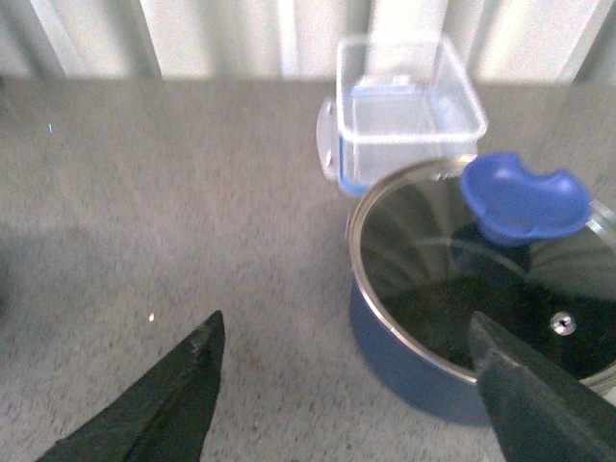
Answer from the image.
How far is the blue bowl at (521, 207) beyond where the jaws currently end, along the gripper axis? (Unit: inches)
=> 3.9
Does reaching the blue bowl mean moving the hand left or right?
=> right
